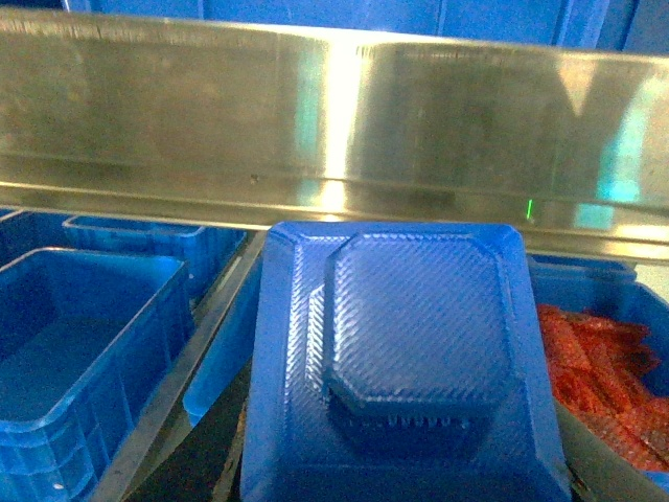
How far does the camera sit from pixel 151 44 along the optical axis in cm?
18.5

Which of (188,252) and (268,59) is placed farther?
(188,252)

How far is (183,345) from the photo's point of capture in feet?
2.618

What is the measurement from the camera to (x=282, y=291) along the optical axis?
0.066 metres

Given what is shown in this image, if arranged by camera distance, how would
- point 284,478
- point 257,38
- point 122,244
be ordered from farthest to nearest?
point 122,244
point 257,38
point 284,478

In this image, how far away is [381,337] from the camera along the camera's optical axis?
0.060m

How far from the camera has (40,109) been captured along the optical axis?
7.89 inches

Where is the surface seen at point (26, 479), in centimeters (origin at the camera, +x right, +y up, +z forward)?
(-35.2, -24.3, 46.9)

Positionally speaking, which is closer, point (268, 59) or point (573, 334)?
point (268, 59)

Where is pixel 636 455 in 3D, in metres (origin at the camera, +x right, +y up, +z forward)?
(0.402, -0.268, 0.580)

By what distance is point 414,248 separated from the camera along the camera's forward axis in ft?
0.215

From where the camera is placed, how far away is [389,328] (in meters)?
0.061

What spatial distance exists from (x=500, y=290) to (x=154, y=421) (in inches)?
27.04

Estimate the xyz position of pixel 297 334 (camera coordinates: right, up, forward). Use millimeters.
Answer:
(-7, -11, 63)

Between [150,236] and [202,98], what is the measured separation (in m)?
0.799

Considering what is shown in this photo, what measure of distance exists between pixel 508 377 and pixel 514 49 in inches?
6.67

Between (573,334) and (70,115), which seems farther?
(573,334)

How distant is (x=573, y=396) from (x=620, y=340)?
214mm

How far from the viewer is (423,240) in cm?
6.6

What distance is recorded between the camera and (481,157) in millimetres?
198

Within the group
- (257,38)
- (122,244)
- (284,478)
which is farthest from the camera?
(122,244)
